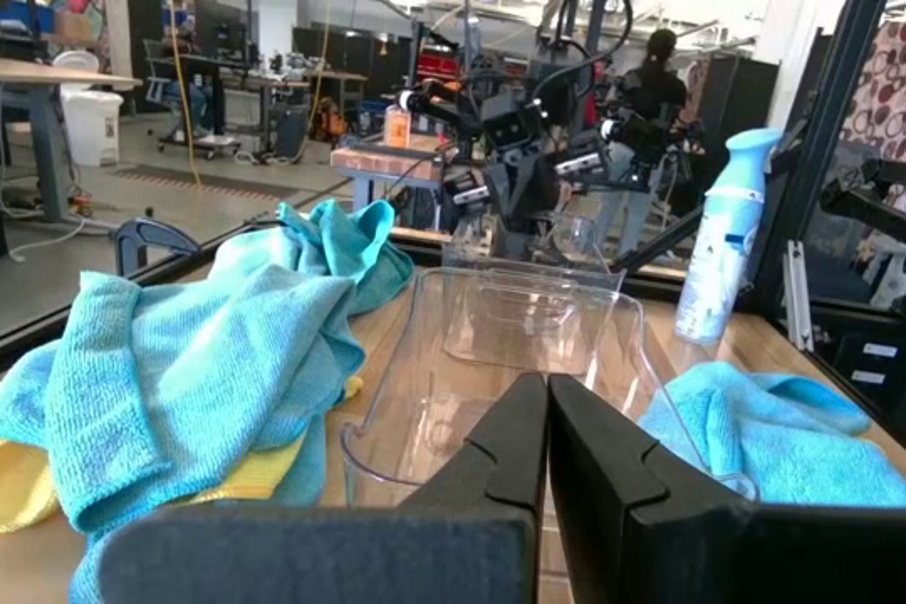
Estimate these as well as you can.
[request] I'd like the distance from the camera to the teal towel located at (774,426).
[reply] About 14.2in
[request] Lateral offset, tool tip to the teal towel located at (774,426)?
[reply] Right by 6.7in
[request] Operator check: the light-blue towel located at (197,369) left or right of TCP?
[reply] Left
[request] left or right to line up w/ the yellow towel located at (5,480)?
[reply] Left
[request] Would the yellow towel located at (5,480) remain out ahead of the end effector after it moves 9in forward?
[reply] No
